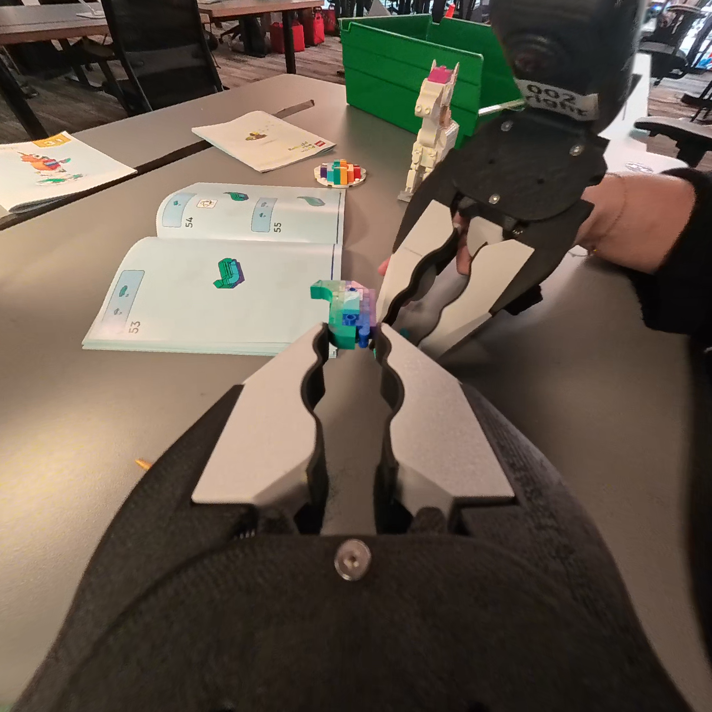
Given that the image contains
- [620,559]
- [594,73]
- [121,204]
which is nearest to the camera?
[594,73]

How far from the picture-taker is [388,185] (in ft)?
1.197

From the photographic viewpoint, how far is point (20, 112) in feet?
5.189

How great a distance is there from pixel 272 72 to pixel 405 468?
509.7 centimetres

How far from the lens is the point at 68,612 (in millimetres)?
122

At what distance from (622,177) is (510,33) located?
0.492ft

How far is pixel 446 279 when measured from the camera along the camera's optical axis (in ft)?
0.865

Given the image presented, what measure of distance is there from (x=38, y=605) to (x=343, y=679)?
0.169m

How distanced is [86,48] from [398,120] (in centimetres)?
194.4

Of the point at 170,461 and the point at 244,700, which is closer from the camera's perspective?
the point at 244,700

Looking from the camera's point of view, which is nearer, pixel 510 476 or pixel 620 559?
pixel 510 476

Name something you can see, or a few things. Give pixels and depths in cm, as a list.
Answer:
- stiff build (345,308): 14.2 cm

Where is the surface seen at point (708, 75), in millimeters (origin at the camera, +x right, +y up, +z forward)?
(4758, 3792, 4032)

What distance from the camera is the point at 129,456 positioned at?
162 millimetres

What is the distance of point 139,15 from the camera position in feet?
4.431

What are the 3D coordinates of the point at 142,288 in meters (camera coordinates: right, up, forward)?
(-0.159, 0.050, 0.222)

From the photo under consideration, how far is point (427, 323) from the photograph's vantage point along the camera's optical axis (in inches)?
9.13

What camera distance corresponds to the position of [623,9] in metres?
0.091
